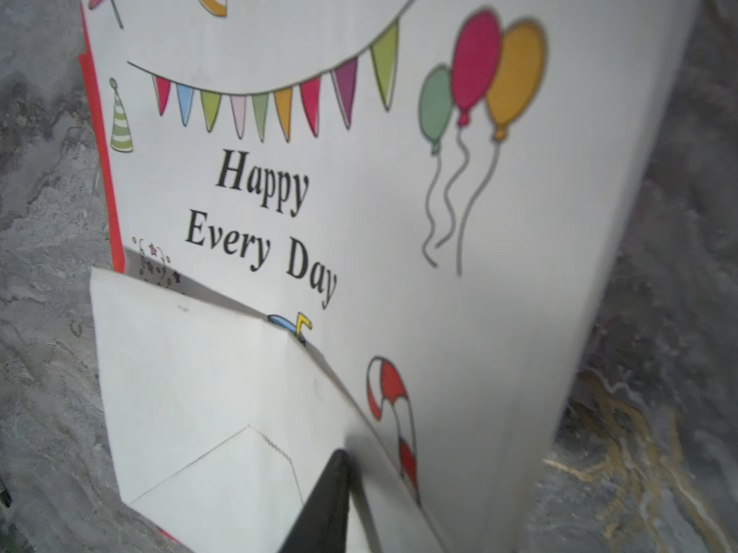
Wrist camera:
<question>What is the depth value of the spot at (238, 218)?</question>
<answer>14 cm</answer>
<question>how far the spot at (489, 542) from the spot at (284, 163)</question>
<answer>12 cm</answer>
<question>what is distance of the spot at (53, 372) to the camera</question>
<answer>28 cm</answer>
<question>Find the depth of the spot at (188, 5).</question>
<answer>14 cm</answer>
